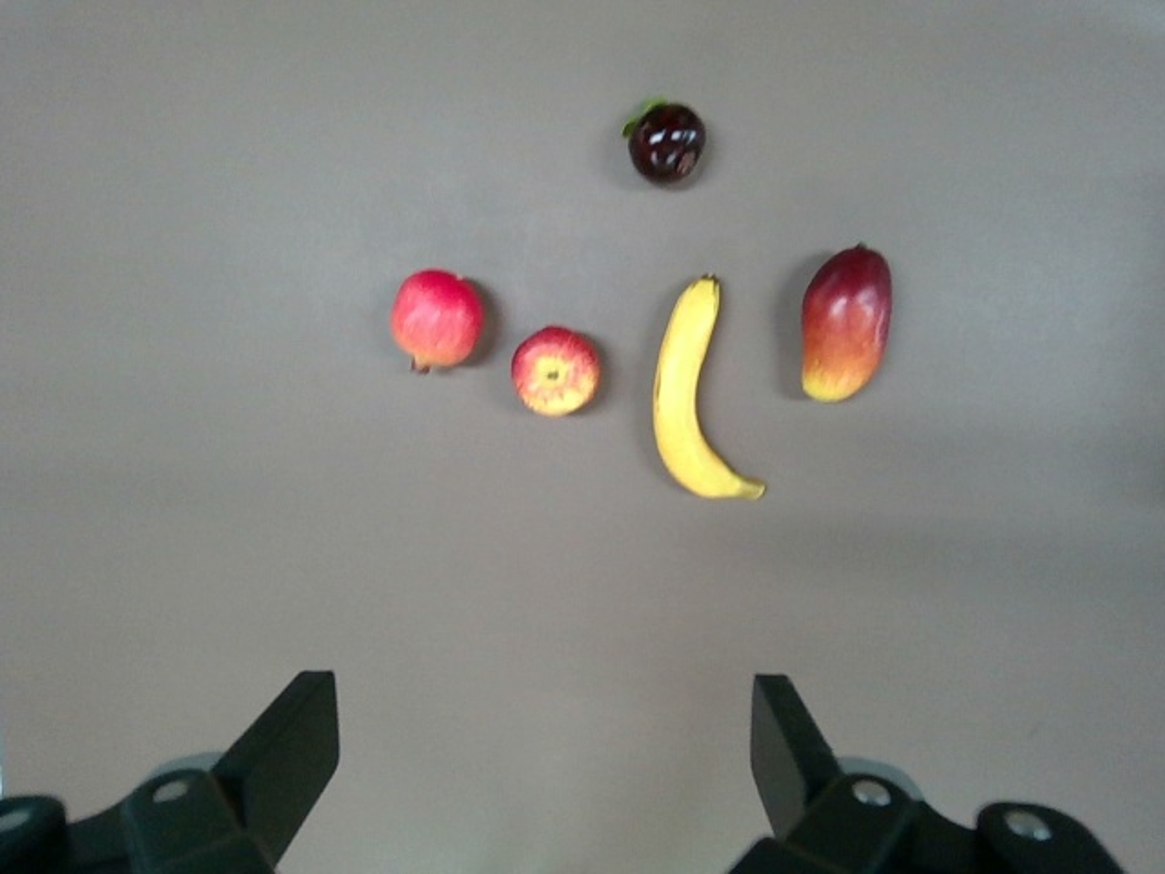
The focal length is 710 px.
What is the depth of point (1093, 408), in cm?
58.1
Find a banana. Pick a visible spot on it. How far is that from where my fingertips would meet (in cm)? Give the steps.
Where the fingertips would meet: at (544, 711), depth ≈ 16.4 cm
Banana: at (683, 392), depth ≈ 58.4 cm
Forward = object depth − fingertip depth = 58.4 − 16.4 = 42.0 cm
Right of the fingertips ≈ 8.9 cm
Down from the fingertips ≈ -10.6 cm
Straight-line distance = √(forward² + right² + down²) = √(42.0² + 8.9² + (-10.6)²) = 44.2 cm
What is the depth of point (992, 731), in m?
0.63
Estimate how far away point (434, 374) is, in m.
0.64
